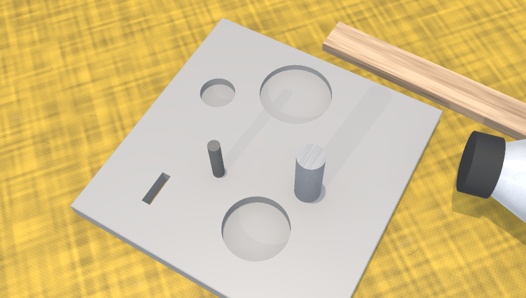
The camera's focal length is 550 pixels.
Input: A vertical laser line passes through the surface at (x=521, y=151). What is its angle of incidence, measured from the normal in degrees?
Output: about 26 deg
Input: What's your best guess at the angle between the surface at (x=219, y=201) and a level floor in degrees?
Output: about 0 deg
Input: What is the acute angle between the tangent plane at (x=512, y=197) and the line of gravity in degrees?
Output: about 12 deg
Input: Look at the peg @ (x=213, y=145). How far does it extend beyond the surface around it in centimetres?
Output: about 2.7 cm
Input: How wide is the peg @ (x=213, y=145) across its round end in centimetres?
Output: about 0.6 cm
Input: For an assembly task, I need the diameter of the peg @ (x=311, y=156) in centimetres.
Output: about 1.3 cm
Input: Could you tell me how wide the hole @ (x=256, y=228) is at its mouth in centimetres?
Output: about 3.3 cm
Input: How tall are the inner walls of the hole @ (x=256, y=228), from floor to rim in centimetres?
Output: about 0.7 cm
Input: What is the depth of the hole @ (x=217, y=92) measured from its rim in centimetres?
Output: about 0.5 cm
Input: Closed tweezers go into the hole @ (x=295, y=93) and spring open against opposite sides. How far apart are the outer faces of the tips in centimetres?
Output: about 4.0 cm
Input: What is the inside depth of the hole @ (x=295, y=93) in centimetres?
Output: about 0.4 cm
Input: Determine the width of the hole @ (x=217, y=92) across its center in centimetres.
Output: about 2.0 cm
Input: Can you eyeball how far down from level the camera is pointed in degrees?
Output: about 60 deg
